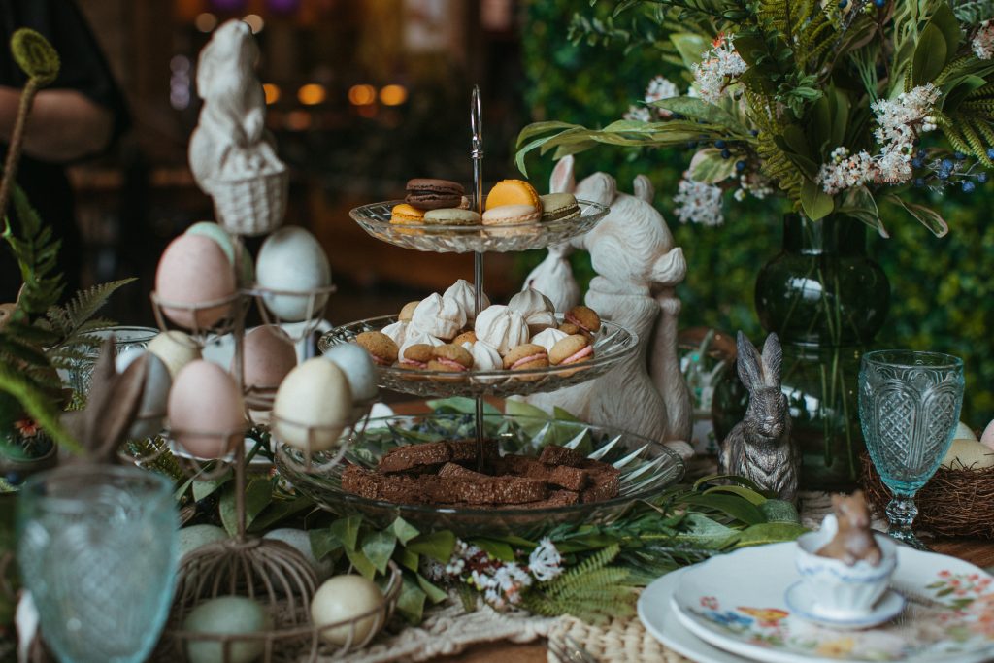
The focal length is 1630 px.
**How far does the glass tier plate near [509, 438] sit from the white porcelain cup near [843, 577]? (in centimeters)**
43.9 cm

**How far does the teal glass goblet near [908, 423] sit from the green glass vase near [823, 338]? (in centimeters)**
21.0 cm

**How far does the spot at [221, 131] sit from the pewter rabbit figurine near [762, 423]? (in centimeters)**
51.8 cm

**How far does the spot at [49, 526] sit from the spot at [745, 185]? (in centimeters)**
78.1 cm

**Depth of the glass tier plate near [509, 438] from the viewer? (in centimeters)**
144.3 cm

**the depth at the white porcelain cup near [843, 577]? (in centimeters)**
106.7 cm

